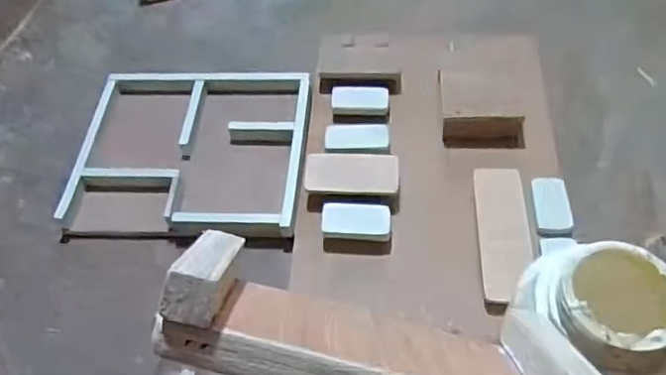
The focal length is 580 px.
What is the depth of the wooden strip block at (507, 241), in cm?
48.1
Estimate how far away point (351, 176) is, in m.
0.522
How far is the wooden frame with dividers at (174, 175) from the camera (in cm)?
58.2
